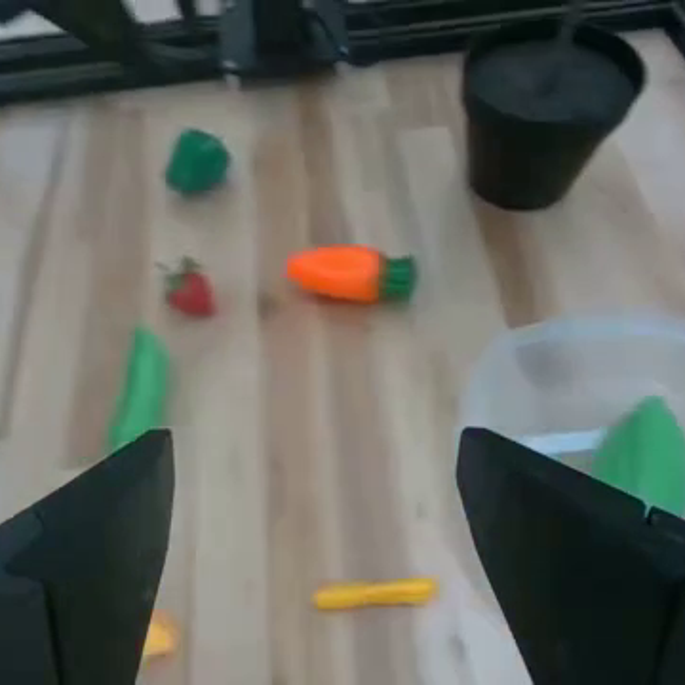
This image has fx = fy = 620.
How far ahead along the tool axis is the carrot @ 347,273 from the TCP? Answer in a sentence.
To be level with the carrot @ 347,273, the gripper must still advance 328 mm.
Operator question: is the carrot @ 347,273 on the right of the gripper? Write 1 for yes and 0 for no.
1
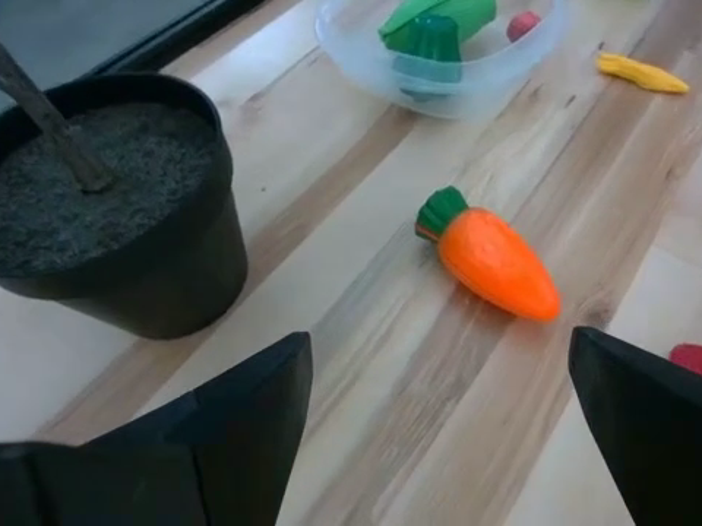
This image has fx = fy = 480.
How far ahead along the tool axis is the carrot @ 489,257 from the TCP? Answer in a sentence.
To be level with the carrot @ 489,257, the gripper must still advance 133 mm.
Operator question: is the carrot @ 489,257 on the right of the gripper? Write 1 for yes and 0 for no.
1
